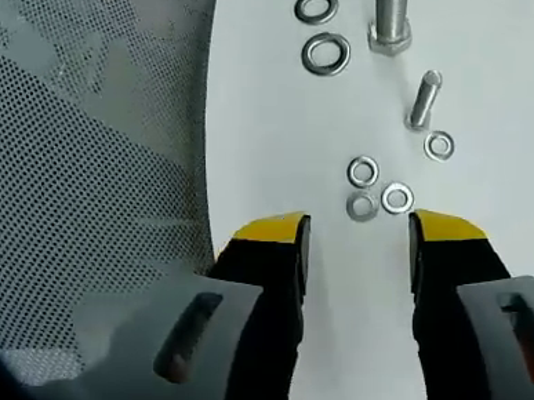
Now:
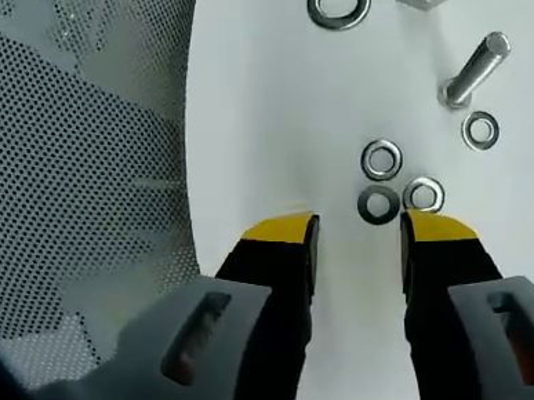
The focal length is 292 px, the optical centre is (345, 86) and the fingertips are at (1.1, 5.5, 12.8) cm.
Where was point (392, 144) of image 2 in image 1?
[371, 159]
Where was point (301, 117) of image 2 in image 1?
[299, 144]
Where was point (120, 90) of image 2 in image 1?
[123, 128]
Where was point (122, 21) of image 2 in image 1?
[120, 66]
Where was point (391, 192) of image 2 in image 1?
[371, 196]
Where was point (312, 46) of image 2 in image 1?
[307, 90]
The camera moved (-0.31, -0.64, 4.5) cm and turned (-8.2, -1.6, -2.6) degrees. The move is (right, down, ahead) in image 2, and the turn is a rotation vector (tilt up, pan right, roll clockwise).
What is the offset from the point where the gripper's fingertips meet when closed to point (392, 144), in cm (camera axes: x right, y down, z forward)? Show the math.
Same point in image 1: (371, 159)
Lens distortion: too large to triangulate
Depth ~ 13.3 cm
Right of the camera = (x - centre x) * depth / focal length = (392 - 345) * 13.3 / 292 = 2.1 cm
Down from the camera = (y - centre y) * depth / focal length = (144 - 86) * 13.3 / 292 = 2.6 cm
Offset = (right, down, depth) - fingertips = (2.1, 2.6, 13.3) - (1.1, 5.5, 12.8) = (1.0, -2.9, 0.5) cm
Would the fingertips close on that exact spot? no
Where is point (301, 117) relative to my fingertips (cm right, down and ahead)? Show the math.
Same point in image 1: (299, 144)
Lens distortion: small
With the camera's turn undone = (299, 144) rotated by (8.2, 1.6, 2.6) degrees = (306, 99)
Disparity in y = 99 - 117 = -18 px
Pixels from centre = 99 - 86 = 13 px
Depth = (focal length * move down - pixels from centre * move ahead) / disparity = (292 * (-0.64) - 13 * 4.5) / (-18) = (-186.88 - 58.5) / (-18) = -245.38 / (-18) = 13.6 cm
Right of the camera = (x - centre x) * depth / focal length = (301 - 345) * 13.6 / 292 = -2.0 cm
Down from the camera = (y - centre y) * depth / focal length = (117 - 86) * 13.6 / 292 = 1.4 cm
Offset = (right, down, depth) - fingertips = (-2.0, 1.4, 13.6) - (1.1, 5.5, 12.8) = (-3.1, -4.1, 0.8) cm
Would the fingertips close on that exact spot? no
